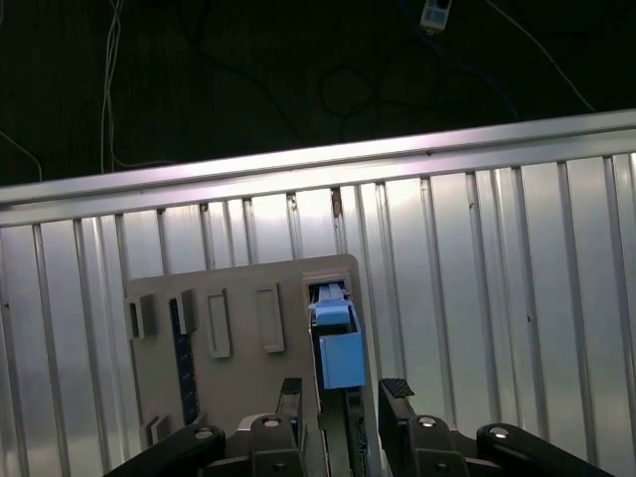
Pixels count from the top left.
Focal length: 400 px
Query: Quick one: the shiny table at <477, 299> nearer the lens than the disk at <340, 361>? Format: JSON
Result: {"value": false}
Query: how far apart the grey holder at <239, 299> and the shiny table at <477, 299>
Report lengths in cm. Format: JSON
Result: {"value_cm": 21.0}
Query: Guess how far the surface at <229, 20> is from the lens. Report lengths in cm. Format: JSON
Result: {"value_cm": 118.8}
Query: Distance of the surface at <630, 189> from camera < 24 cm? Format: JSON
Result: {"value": false}
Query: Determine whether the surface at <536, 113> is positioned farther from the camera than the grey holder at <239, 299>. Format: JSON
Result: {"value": true}
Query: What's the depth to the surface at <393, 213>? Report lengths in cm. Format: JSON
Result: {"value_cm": 35.0}
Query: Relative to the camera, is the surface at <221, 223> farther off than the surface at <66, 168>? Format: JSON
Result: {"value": false}
